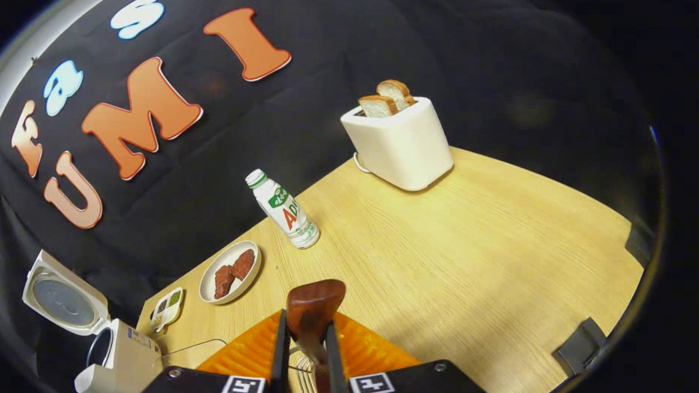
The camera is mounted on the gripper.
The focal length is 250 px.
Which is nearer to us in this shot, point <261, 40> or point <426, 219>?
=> Point <426, 219>
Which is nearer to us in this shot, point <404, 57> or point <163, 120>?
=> Point <163, 120>
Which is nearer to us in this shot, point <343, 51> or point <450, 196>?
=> Point <450, 196>
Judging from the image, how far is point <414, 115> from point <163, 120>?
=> 0.682 m
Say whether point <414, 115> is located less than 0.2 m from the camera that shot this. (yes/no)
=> No
